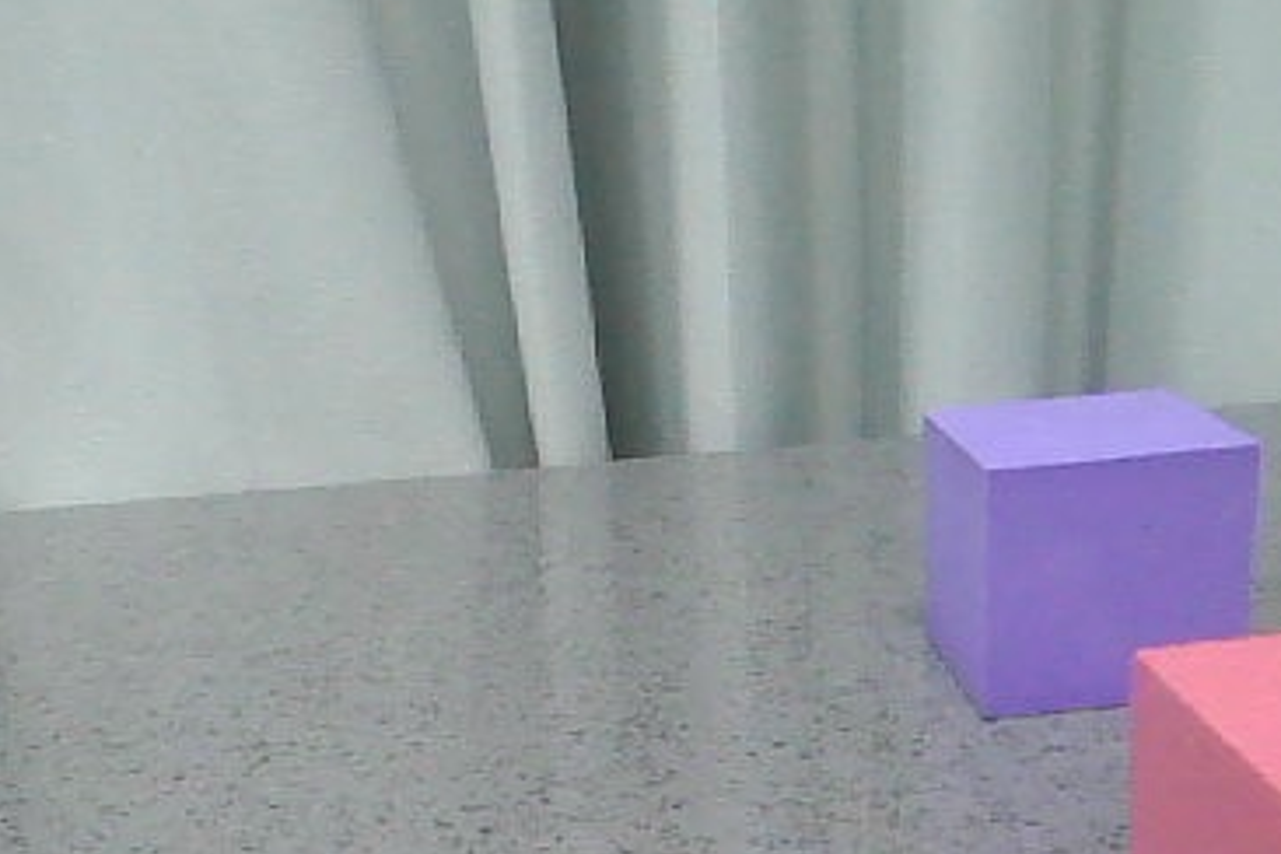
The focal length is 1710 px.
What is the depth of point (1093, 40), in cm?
61.9
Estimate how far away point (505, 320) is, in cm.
64.1
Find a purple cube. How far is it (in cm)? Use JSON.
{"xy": [1090, 523], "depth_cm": 37.9}
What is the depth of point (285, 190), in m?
0.603
